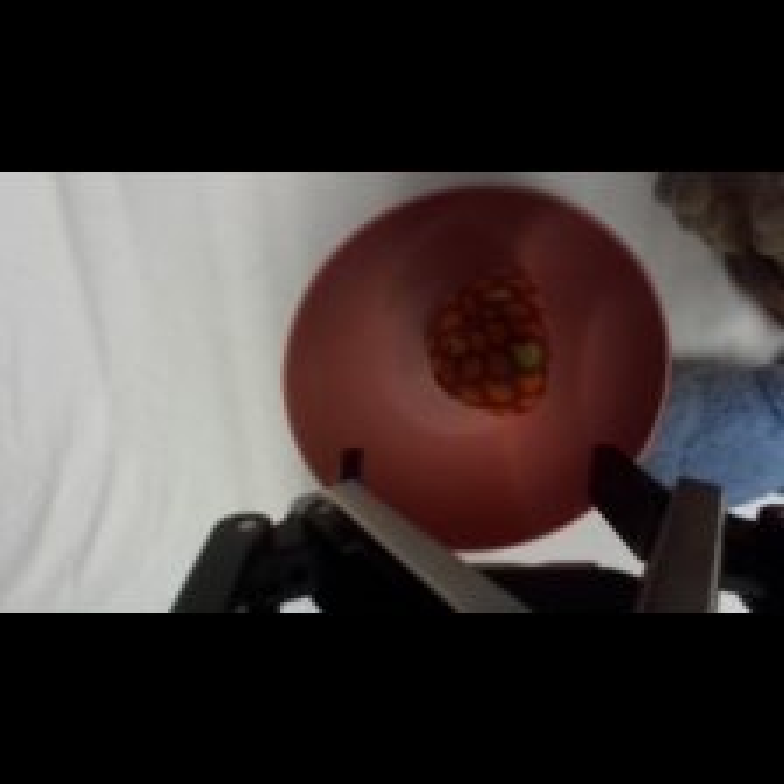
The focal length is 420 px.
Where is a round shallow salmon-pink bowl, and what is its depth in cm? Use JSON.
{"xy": [369, 334], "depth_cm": 23.2}
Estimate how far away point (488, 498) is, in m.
0.237
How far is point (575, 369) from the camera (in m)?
0.230
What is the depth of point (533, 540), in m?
0.217
